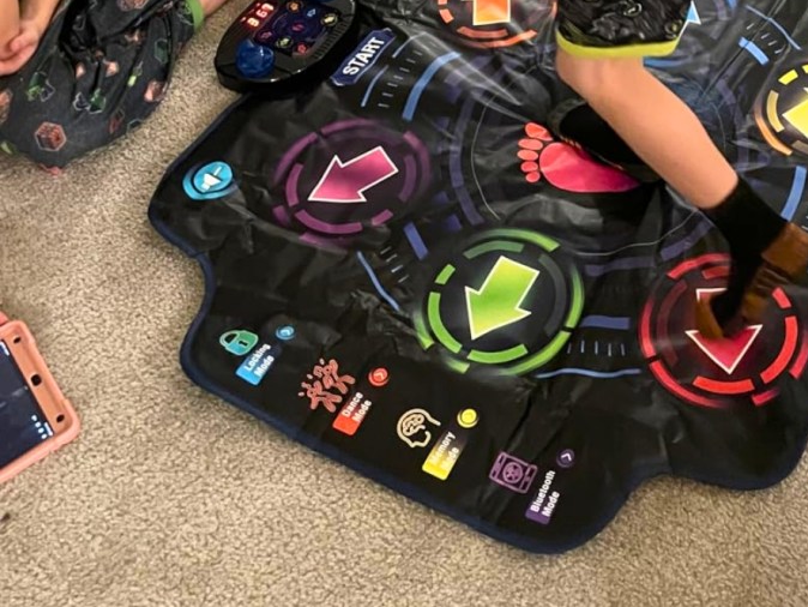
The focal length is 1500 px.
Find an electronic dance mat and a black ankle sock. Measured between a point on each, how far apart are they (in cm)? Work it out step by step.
Electronic dance mat: pixel (546, 246), depth ~ 174.6 cm
Black ankle sock: pixel (742, 241), depth ~ 161.3 cm
Gap in the image plane ~ 21.2 cm
Depth gap = 174.6 - 161.3 = 13.3 cm
Straight-line distance = sqrt(gap in the image plane**2 + depth gap**2) = sqrt(21.2**2 + 13.3**2) = 25.0 cm
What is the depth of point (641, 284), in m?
1.709
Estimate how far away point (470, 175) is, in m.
1.816
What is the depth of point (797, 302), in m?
1.686
